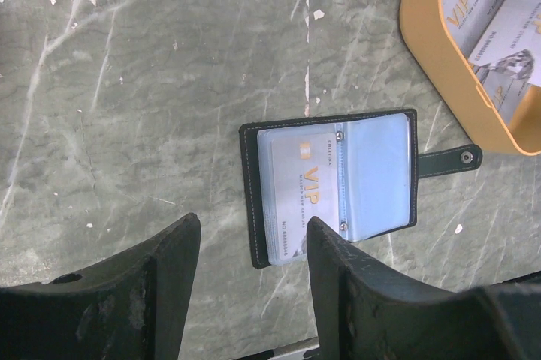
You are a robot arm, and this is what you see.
Q1. is the white VIP card @ (518, 50) on the gripper's right side
[A] Yes [B] No
A1. A

Q2. what's the side-to-side gap from the fingers to the card holder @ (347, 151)
[A] right: 6.7 centimetres [B] left: 6.7 centimetres
A2. A

Q3. Along the approach direction, how far must the gripper still advance to reach the white VIP card @ (518, 50)?
[A] 7.3 centimetres [B] 14.2 centimetres
A3. B

Q4. How much lateral travel brings the tool tip in line with the white credit card @ (305, 154)?
[A] left: 3.3 centimetres [B] right: 3.3 centimetres
A4. B

